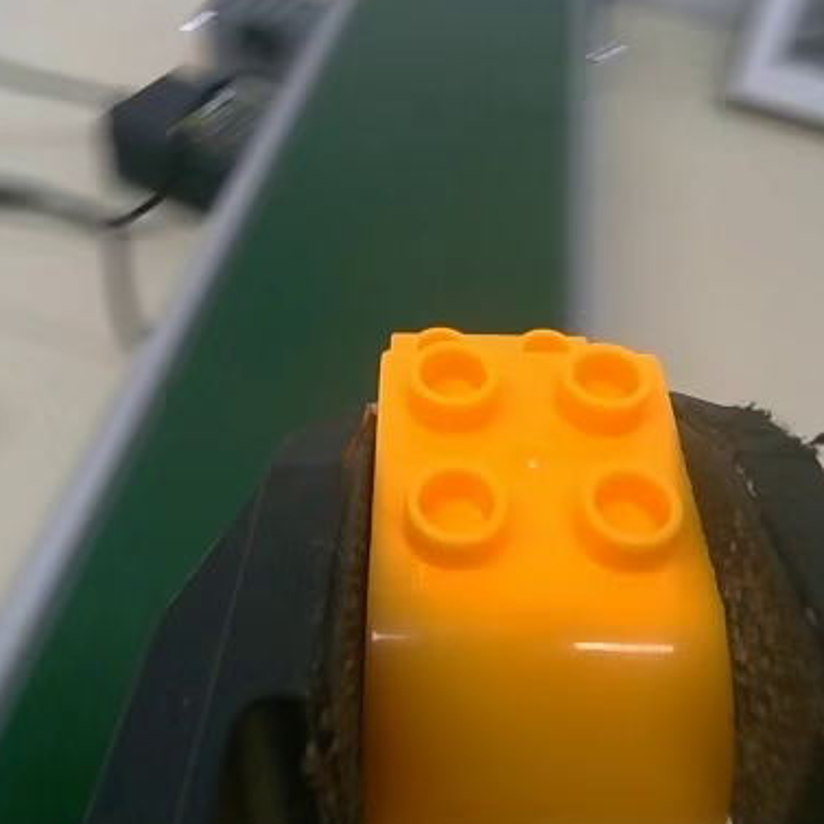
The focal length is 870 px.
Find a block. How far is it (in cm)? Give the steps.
Pixel: (545, 589)
Edges: (370, 598), (720, 598)
Size in the image = 720 - 370 = 350 px
True size ≈ 3.0 cm
Distance from the camera = focal length · true size / size in the image = 870 · 3.0 / 350 = 7.5 cm
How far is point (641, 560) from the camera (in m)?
0.074
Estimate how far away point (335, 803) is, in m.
0.062
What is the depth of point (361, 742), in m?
0.071
